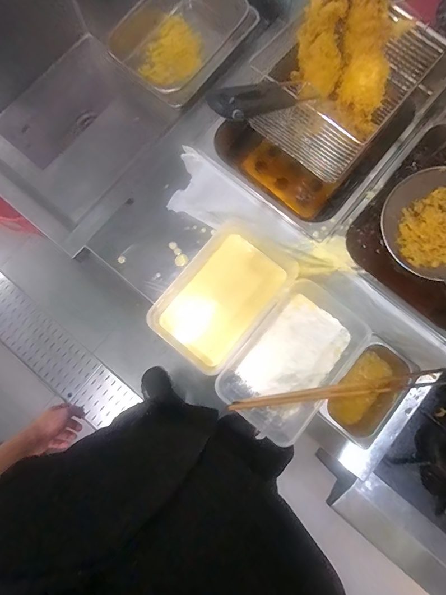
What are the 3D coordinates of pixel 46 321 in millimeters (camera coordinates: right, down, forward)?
(-815, 110, 1550)

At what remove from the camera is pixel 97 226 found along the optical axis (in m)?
0.713

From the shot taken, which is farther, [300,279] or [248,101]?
[300,279]

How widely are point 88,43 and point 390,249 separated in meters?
1.201

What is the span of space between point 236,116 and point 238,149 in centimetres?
39.1

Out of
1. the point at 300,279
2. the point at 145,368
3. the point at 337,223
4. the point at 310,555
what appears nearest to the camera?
the point at 310,555

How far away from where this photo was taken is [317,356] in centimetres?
62.3

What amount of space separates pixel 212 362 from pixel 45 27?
1.200 metres

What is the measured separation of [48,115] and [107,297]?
0.740 meters

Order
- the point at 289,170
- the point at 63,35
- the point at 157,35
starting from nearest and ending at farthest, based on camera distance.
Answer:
the point at 289,170 → the point at 157,35 → the point at 63,35

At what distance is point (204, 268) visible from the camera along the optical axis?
2.121ft

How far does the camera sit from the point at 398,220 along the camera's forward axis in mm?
578

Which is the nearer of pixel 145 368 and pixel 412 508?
pixel 412 508

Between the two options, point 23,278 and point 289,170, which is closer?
point 289,170

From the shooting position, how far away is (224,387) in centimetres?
63.0

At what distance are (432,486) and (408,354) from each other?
0.895ft

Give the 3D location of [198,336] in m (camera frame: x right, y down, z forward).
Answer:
(-0.046, 0.072, 0.618)

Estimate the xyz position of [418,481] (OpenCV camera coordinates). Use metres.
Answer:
(0.366, 0.344, 0.629)

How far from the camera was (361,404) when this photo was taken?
1.990ft

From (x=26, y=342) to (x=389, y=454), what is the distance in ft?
4.951

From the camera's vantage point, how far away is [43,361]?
4.939ft

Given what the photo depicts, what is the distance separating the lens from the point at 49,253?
1550mm

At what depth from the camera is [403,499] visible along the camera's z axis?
2.068 ft
